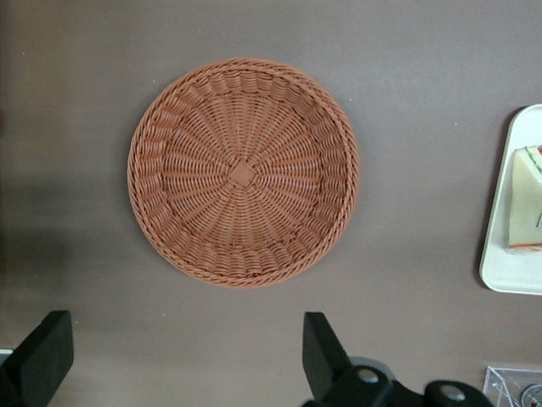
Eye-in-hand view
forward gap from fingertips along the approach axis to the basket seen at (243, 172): 38 cm
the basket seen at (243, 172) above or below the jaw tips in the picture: above
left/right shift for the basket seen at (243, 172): 5 cm right
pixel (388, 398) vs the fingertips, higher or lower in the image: lower
